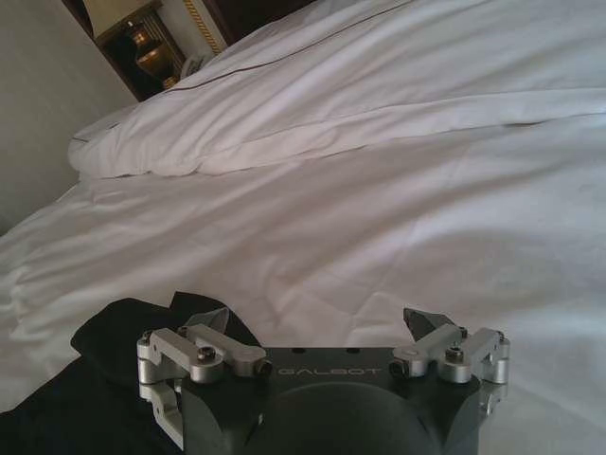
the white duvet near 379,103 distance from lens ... 42.9 centimeters.
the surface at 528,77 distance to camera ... 33.8 centimeters.
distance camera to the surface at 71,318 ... 52.5 centimeters.
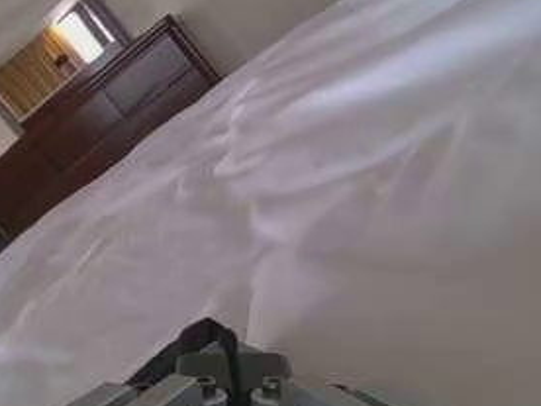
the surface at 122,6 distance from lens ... 342.8 centimeters.
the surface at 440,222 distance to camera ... 28.1 centimeters.
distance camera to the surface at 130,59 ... 304.0 centimeters.
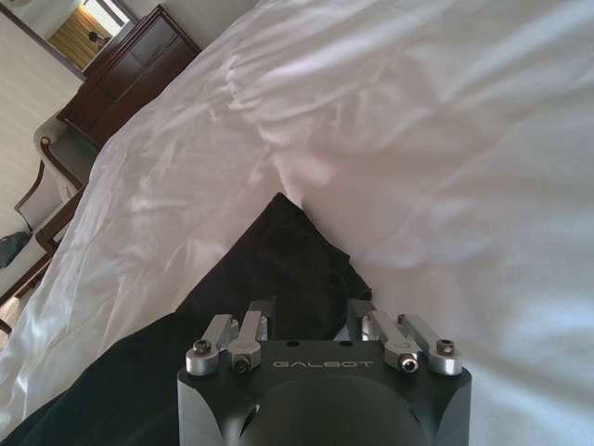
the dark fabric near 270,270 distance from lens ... 30.9 centimeters.
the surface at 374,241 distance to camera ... 26.7 centimeters.
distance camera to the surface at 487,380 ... 17.2 centimeters.
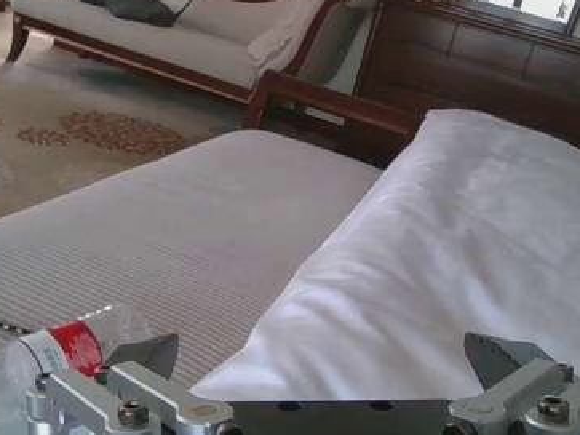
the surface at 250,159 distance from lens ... 139.0 centimeters.
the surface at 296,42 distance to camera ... 292.6 centimeters.
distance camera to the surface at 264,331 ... 49.3 centimeters.
